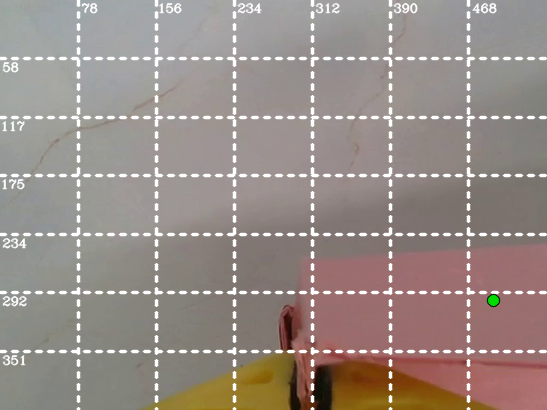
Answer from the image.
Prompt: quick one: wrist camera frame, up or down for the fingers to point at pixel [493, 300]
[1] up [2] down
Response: 1

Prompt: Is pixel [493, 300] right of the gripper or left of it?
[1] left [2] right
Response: 2

